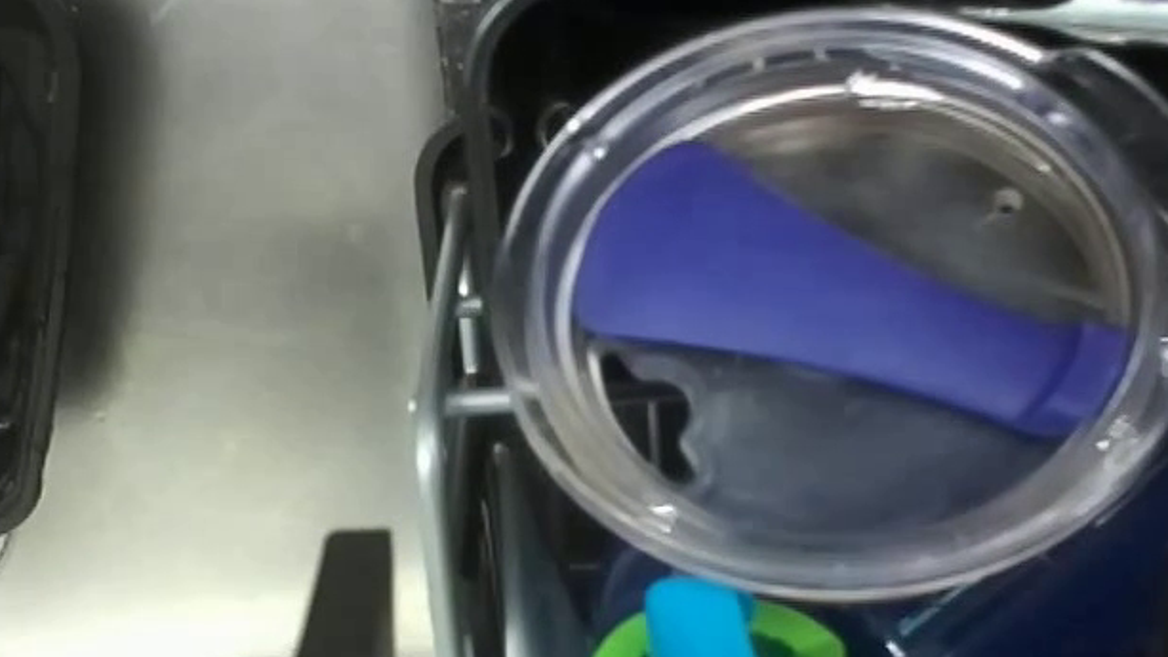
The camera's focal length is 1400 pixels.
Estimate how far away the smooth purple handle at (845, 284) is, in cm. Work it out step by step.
Actual size ≈ 7.1 cm
Endpoints: (594, 227), (1127, 350)
Size in pixels = √((1127 - 594)² + (350 - 227)²) = 547 px
Depth = focal length · actual size / size in pixels = 1400 · 7.1 / 547 = 18.2 cm
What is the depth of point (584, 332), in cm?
19.4
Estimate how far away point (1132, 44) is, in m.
0.175
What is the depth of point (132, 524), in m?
0.584
